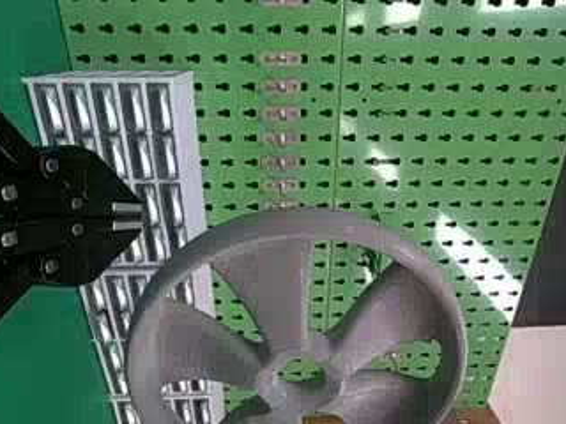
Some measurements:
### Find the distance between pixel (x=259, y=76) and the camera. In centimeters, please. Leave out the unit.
71.8

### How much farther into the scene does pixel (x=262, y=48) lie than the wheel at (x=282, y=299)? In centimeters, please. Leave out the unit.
40.0

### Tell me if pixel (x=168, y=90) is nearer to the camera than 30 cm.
no

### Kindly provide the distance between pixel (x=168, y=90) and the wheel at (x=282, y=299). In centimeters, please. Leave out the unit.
41.6

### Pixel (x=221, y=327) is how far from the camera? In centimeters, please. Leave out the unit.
33.5

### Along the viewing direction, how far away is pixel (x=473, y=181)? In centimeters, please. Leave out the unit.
81.3

